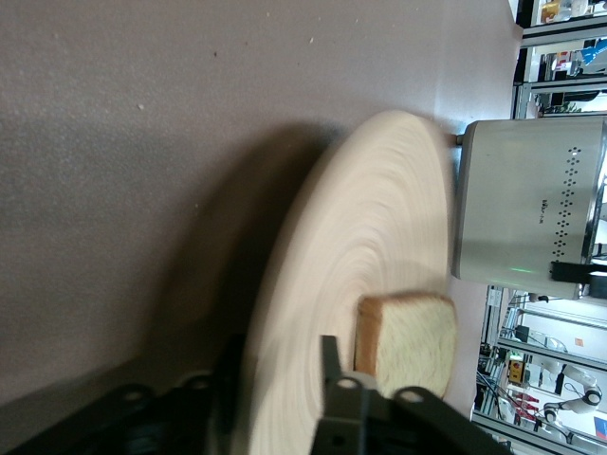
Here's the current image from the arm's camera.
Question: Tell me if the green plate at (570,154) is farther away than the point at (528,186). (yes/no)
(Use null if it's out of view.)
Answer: null

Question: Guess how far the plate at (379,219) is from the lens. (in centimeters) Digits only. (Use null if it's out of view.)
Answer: 25.7

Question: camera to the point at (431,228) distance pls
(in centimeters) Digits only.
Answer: 33.9

